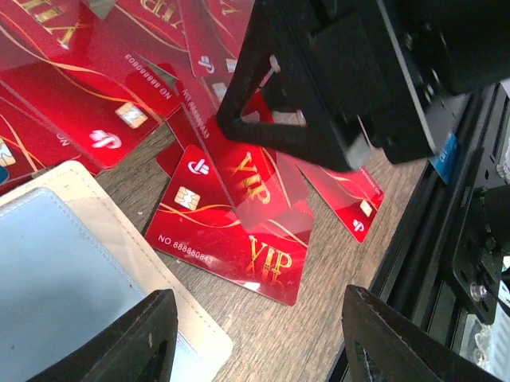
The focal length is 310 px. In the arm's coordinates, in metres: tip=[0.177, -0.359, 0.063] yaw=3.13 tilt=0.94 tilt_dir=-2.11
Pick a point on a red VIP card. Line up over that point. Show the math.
Red VIP card: pixel (195, 227)
Where the gripper would land: (195, 307)
Offset right in the picture ~ -0.001 m
Offset up in the picture ~ 0.036 m
Picture right, in the arm's axes = (cos(yaw), sin(yaw)) = (cos(3.13), sin(3.13)) = (-1.000, 0.012)
Picture up, in the arm's axes = (-sin(yaw), cos(yaw)) = (-0.012, -1.000)
Move = offset right * picture right + offset up * picture up = -0.001 * (-1.000, 0.012) + 0.036 * (-0.012, -1.000) = (0.001, -0.036) m
Goal = tip + move = (0.177, -0.359) + (0.001, -0.036) = (0.178, -0.395) m
Distance to move = sqrt(0.001**2 + (-0.036)**2) = 0.036 m
Lined up to begin with (within 0.02 m)? 0.036 >= 0.02, so no
